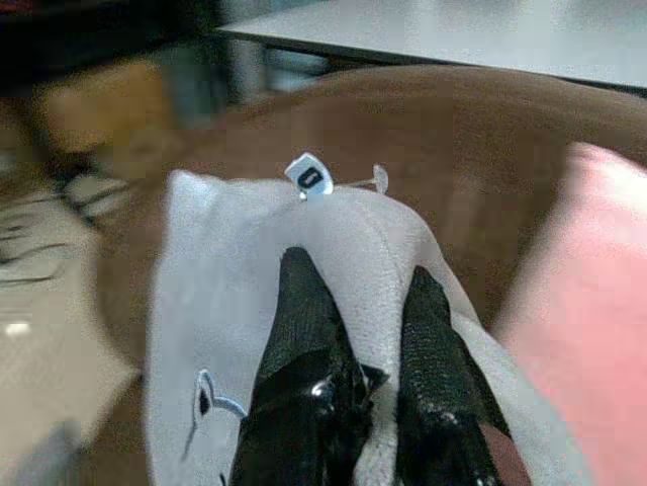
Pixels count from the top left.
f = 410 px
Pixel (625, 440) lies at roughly 0.29 meters from the camera.
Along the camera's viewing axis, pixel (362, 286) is 0.07 meters out.
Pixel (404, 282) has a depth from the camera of 0.07 meters.
